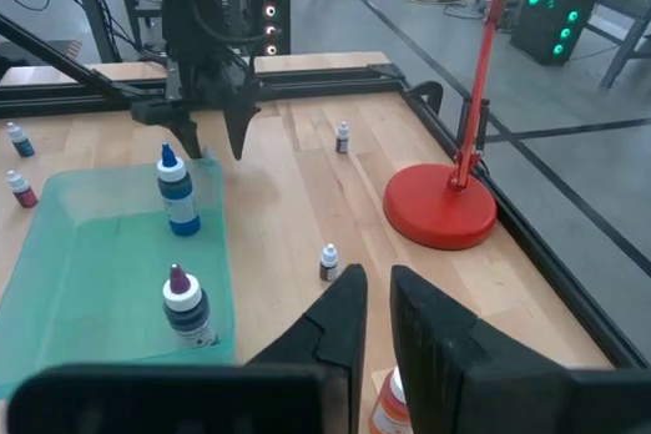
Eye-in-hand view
How wide is the bigger blue bottle seen at x=173, y=175 from the gripper's point of view? Reply in plain English.
The width across the bigger blue bottle seen at x=173, y=175 works out to 32 mm.

How far away does the bigger blue bottle seen at x=173, y=175 sit from the point where this was shot? Reply in plain English.
In this image, the depth of the bigger blue bottle seen at x=173, y=175 is roughly 425 mm.

How much is the distance from the orange bottle seen at x=389, y=422 to the bigger blue bottle seen at x=173, y=175? Reply in plain English.
The vector from the orange bottle seen at x=389, y=422 to the bigger blue bottle seen at x=173, y=175 has a length of 315 mm.

